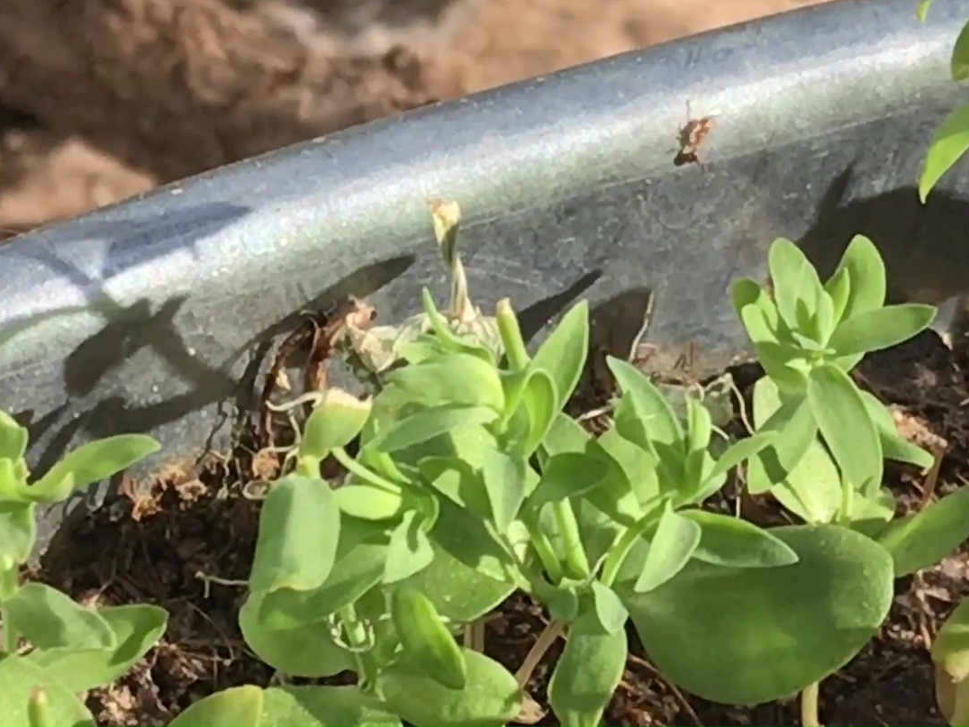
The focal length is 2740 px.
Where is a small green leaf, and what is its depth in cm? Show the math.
Position in the image: (767, 618)
Endpoints: (647, 657), (889, 580)
Apparent size = sqrt((889 - 647)^2 + (657 - 580)^2) = 254 px
Real size ≈ 2.7 cm
Depth = focal length * real size / apparent size = 2740 * 2.7 / 254 = 29.1 cm
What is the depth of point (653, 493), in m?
0.285
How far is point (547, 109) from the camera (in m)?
0.324
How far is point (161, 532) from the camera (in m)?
0.333
